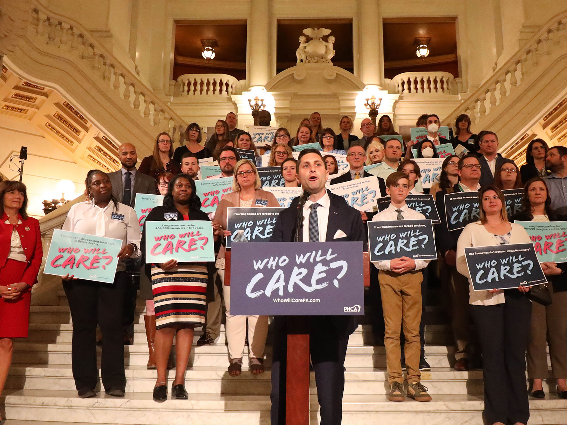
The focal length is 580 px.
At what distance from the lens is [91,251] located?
14.8 feet

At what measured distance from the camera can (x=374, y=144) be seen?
693cm

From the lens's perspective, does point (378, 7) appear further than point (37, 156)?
Yes

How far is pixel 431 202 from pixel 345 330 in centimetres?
248

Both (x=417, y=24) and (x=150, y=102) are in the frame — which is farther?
(x=417, y=24)

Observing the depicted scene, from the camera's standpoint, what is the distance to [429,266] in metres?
5.61

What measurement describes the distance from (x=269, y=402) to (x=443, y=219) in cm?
234

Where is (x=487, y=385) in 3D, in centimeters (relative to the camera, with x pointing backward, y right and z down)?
(-401, 144, 122)

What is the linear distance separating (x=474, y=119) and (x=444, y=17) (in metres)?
5.30

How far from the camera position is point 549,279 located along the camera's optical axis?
4.62 m

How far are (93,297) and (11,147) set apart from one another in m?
8.70

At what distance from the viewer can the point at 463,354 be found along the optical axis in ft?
15.7

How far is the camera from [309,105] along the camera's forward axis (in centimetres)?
1411

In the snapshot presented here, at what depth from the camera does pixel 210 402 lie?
13.9 ft

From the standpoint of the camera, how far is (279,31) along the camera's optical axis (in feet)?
56.8

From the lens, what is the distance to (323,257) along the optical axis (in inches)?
104

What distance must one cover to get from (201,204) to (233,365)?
1.45m

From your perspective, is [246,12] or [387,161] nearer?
[387,161]

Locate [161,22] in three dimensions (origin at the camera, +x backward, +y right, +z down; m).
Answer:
(-15.57, -3.26, -5.10)

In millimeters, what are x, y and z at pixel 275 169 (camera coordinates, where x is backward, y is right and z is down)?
(-6287, -83, -465)

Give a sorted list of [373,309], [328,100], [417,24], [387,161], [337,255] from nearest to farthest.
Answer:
[337,255]
[373,309]
[387,161]
[328,100]
[417,24]

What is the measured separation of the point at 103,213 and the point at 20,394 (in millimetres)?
1555

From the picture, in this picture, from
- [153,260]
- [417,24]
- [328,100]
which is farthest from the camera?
[417,24]
